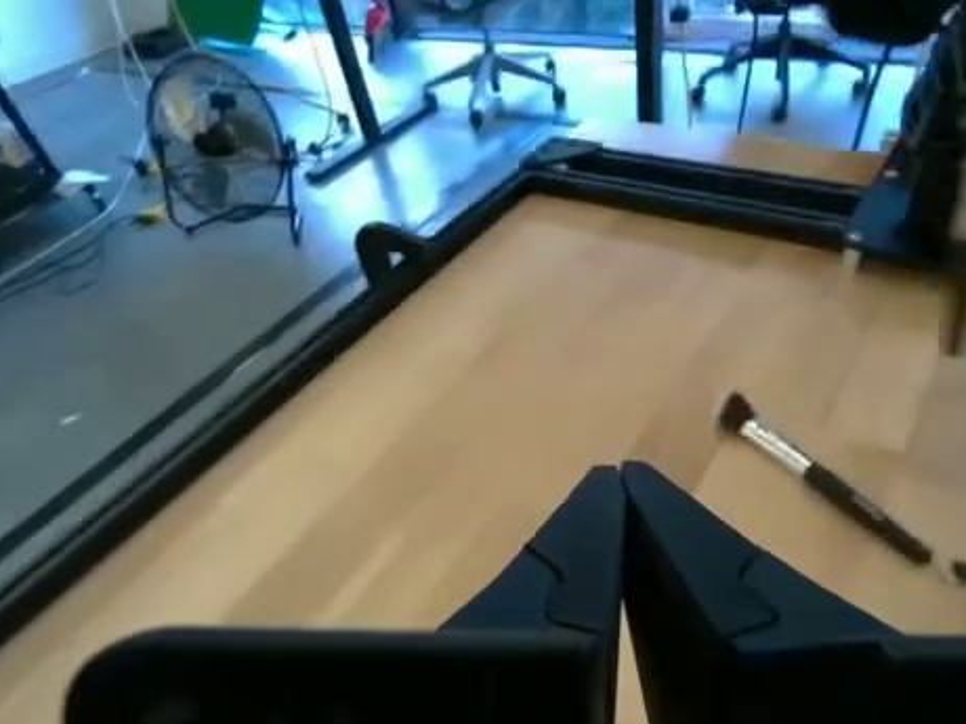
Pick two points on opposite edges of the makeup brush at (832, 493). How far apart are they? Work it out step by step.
Real size: about 13.8 cm
Edges: (723, 406), (921, 565)
Size in the image = sqrt((921 - 723)^2 + (565 - 406)^2) = 254 px
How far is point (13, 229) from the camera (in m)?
2.957
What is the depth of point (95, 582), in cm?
39.9
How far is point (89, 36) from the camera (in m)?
4.098
